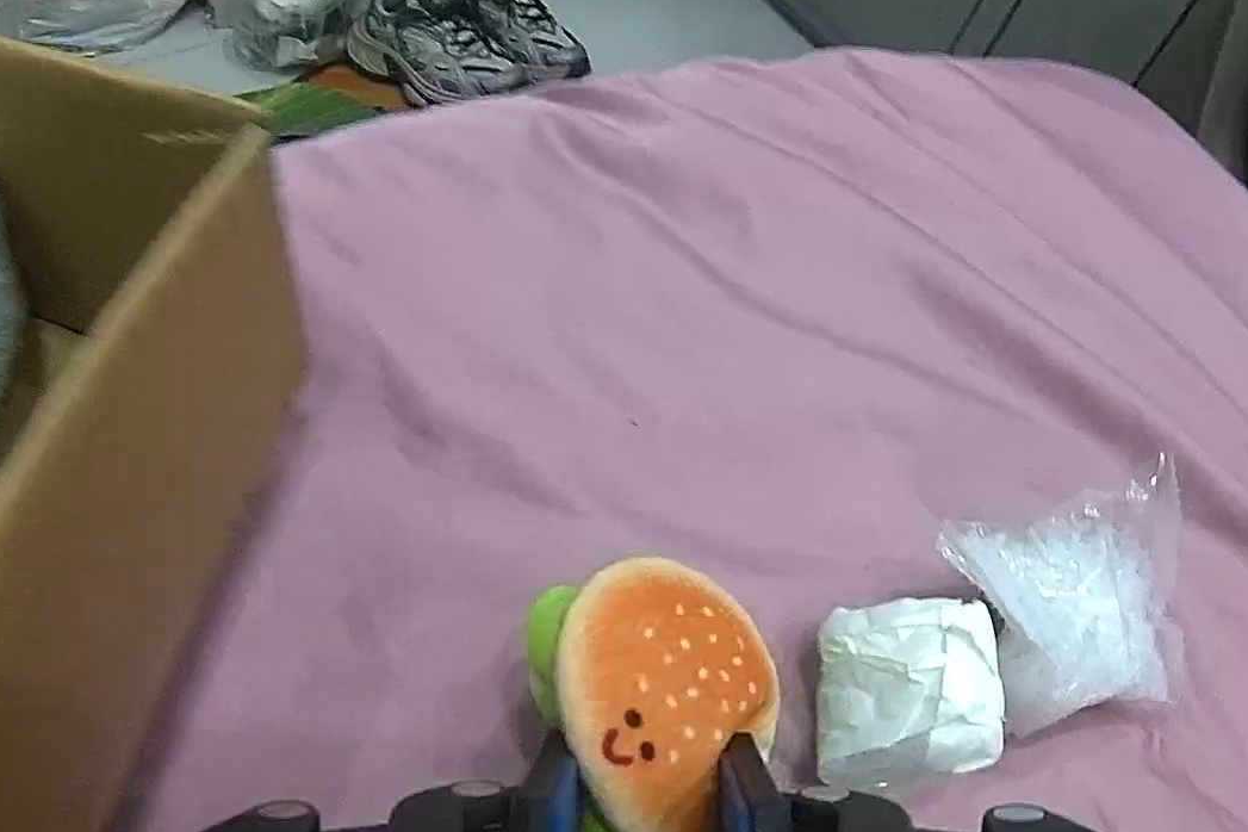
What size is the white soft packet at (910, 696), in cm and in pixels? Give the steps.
Real span ≈ 4.0 cm
Edge pixels: (910, 598), (910, 780)
Span in the image = 780 - 598 = 182 px
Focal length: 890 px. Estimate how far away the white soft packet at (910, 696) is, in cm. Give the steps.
Depth = focal length · real span / span in the image = 890 · 4.0 / 182 = 19.6 cm
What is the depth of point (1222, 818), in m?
0.213
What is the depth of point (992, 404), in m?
0.263
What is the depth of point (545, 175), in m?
0.259
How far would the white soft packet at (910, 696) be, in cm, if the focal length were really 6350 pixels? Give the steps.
Depth = focal length · real span / span in the image = 6350 · 4.0 / 182 = 139.6 cm
